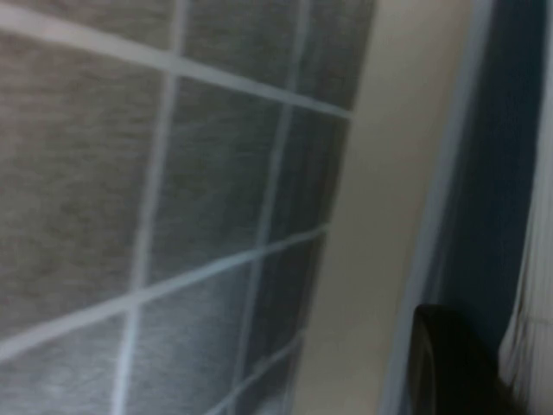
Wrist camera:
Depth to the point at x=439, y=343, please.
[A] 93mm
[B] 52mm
A
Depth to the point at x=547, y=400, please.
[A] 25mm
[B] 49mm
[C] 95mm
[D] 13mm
C
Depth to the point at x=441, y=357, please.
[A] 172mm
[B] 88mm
B
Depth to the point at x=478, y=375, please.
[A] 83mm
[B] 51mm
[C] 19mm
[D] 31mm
A
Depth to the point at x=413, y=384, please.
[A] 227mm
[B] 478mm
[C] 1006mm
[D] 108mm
D
